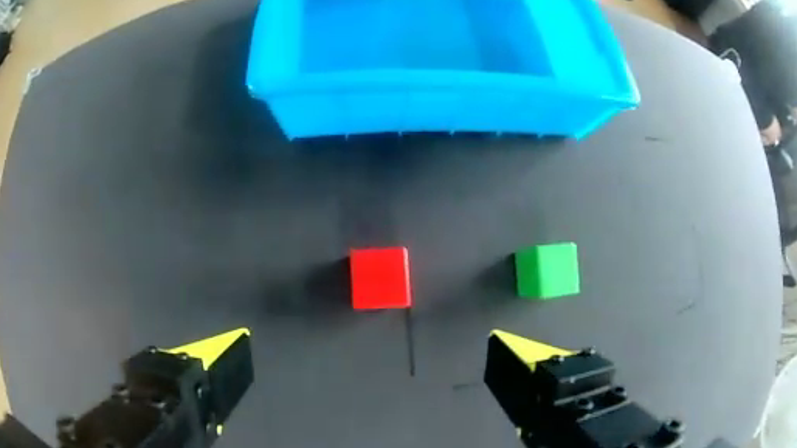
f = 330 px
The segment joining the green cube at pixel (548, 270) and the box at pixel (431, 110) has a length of 0.112 m.
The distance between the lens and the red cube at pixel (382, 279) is 0.164 m.
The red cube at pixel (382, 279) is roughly 0.031 m across.
